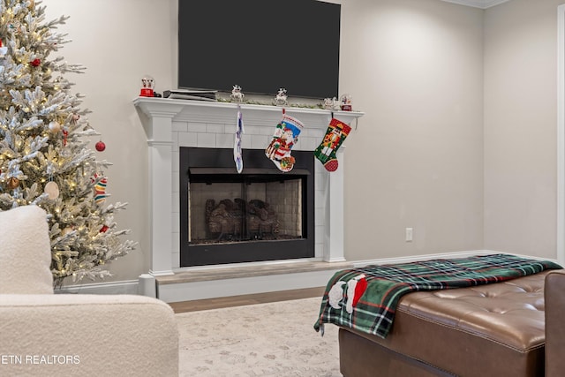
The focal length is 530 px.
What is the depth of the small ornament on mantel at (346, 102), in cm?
462.1
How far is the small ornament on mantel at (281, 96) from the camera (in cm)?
437.5
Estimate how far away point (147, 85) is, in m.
3.86
